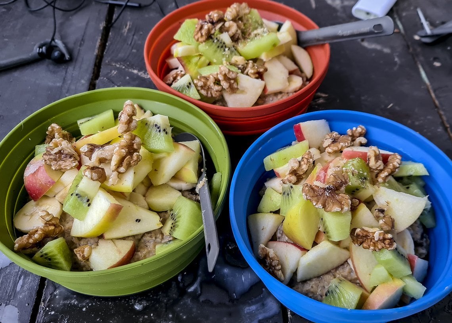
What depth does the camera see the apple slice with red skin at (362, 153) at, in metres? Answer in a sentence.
The distance from the camera to the apple slice with red skin at (362, 153) is 0.334 m.
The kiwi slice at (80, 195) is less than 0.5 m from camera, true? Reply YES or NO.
YES.
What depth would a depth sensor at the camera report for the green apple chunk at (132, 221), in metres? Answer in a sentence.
The camera sees the green apple chunk at (132, 221) at a depth of 0.315 m.
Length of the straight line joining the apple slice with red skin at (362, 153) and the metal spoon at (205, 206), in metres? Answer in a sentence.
The actual distance between the apple slice with red skin at (362, 153) and the metal spoon at (205, 206) is close to 0.121 m.
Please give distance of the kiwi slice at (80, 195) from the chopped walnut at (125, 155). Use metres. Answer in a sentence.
Measured in 3D, the distance from the kiwi slice at (80, 195) to the chopped walnut at (125, 155) is 0.039 m.
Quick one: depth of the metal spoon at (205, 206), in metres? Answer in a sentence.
Relative to the camera, the metal spoon at (205, 206) sits at a depth of 0.306 m.
